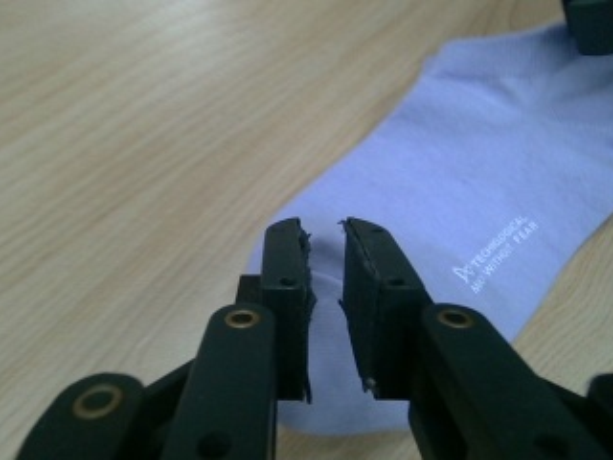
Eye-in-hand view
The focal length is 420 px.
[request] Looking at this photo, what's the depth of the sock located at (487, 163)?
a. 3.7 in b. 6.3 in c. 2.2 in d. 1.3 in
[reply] b.
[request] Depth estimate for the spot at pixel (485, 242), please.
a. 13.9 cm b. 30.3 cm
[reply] a.
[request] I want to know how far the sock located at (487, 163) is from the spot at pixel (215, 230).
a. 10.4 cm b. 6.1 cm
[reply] a.
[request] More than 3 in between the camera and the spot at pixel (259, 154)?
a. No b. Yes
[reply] b.
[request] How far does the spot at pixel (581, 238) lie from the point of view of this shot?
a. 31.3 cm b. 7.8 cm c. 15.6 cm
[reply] c.
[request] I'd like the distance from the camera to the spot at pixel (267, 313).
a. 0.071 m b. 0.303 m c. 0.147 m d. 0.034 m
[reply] a.
